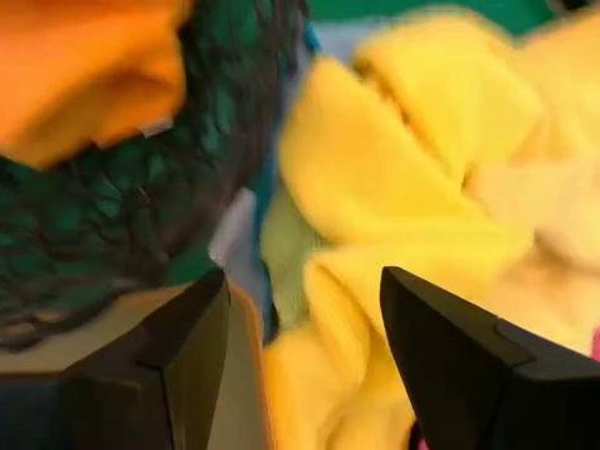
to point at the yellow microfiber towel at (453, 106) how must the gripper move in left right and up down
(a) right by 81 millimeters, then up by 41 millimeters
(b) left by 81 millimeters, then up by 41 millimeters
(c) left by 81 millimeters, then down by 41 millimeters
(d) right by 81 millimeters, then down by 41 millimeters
a
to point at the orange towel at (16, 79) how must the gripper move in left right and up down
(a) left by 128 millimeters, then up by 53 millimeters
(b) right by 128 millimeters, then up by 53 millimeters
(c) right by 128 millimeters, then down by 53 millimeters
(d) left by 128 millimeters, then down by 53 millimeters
a
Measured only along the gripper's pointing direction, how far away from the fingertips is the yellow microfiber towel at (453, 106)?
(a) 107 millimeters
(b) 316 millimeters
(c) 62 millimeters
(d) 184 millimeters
a
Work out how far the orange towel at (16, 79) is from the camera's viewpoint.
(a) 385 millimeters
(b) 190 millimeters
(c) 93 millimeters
b
